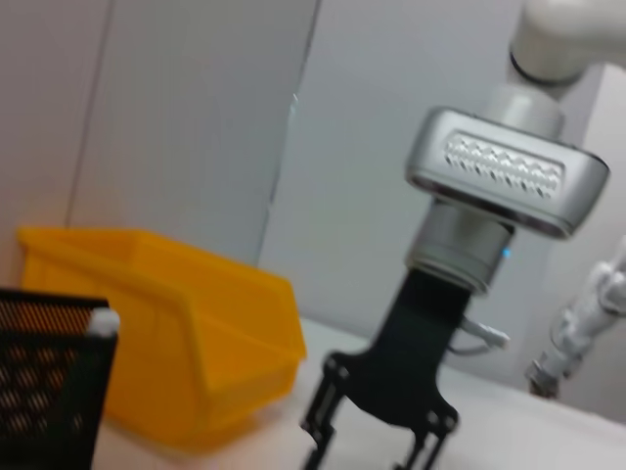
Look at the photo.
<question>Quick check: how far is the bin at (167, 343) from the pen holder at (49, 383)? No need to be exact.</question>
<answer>111 millimetres.</answer>
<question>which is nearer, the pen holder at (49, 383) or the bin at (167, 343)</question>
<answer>The pen holder.</answer>
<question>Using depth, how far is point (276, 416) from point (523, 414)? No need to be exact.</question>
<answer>322 millimetres.</answer>
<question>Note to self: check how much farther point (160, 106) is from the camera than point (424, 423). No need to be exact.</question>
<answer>237 millimetres.</answer>
